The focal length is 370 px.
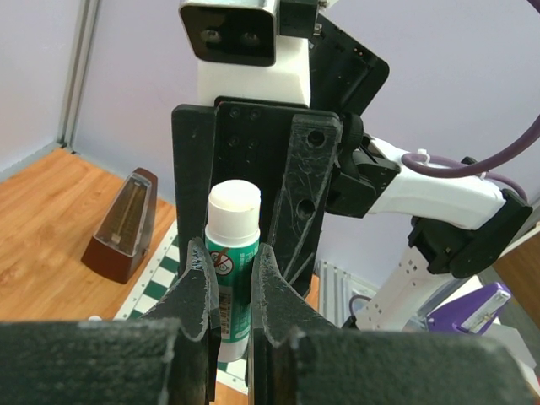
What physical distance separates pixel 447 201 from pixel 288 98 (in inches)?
10.96

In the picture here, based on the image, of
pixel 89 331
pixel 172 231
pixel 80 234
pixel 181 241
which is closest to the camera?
pixel 89 331

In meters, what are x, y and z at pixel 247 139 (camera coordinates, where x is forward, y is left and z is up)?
(0.183, 0.012, 0.031)

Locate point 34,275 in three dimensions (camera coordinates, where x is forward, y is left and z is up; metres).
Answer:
(0.562, 0.386, -0.119)

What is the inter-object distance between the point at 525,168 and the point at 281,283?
2.874 ft

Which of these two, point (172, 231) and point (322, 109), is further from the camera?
point (172, 231)

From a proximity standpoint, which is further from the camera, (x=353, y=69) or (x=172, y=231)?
(x=172, y=231)

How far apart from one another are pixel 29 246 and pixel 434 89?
0.808 meters

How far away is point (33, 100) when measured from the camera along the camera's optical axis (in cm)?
70.6

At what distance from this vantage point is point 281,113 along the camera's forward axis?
0.177 meters

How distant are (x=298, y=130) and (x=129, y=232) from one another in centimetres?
50.2

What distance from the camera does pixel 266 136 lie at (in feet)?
0.597

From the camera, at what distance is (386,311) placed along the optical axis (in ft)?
1.913

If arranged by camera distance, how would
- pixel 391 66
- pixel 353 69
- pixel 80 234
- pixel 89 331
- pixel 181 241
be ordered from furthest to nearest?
pixel 391 66, pixel 80 234, pixel 353 69, pixel 181 241, pixel 89 331

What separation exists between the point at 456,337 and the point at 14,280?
26.25 inches

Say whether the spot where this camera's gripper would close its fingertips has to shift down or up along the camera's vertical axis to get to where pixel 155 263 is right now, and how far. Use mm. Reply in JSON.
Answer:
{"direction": "down", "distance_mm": 102}

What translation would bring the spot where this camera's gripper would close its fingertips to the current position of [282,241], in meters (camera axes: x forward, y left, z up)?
(0.023, -0.019, 0.001)

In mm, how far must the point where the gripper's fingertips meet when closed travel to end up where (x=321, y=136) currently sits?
66

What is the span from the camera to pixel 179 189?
0.571 ft

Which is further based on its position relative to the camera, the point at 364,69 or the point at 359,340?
the point at 364,69

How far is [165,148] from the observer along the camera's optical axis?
87.5 cm

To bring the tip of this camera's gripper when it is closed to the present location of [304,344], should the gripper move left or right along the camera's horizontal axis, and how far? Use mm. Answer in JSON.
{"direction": "right", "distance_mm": 17}

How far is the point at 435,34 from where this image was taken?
0.692m

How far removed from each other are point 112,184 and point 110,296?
1.030ft

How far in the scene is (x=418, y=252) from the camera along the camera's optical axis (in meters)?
0.513

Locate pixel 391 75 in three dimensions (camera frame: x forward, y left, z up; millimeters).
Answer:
(734, -236, 248)

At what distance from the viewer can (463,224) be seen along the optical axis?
0.432 metres
